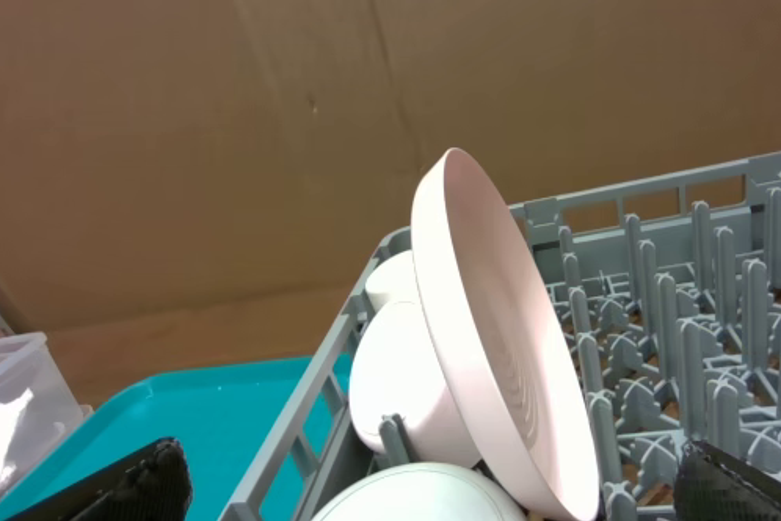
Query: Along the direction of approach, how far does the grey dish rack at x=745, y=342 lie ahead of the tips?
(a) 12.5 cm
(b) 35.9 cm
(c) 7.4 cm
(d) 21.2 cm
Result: d
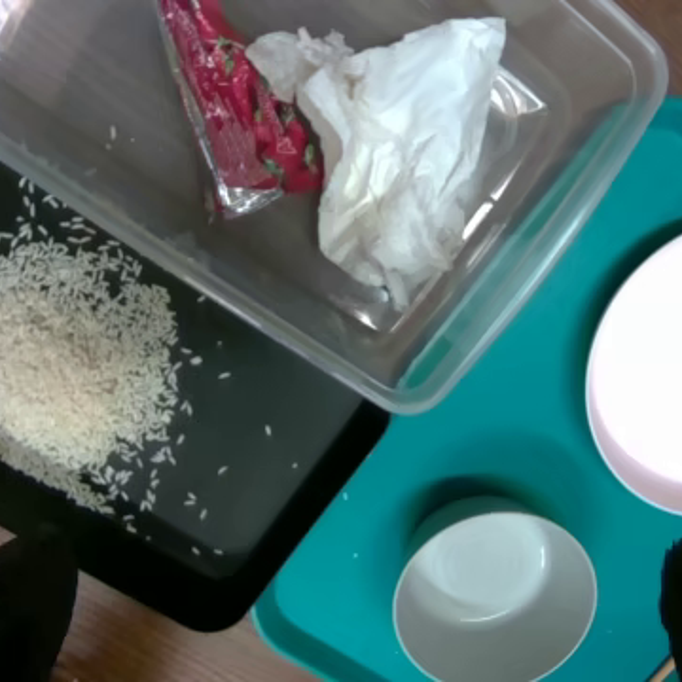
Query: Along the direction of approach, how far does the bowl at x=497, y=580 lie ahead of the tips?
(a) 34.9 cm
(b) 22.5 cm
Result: b
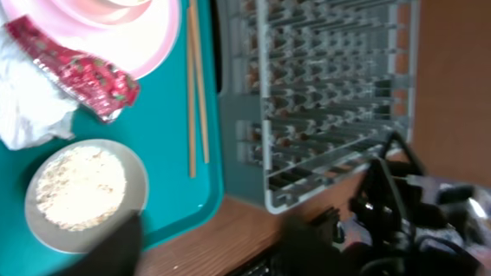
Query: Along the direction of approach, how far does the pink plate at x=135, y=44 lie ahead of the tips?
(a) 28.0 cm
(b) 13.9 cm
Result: a
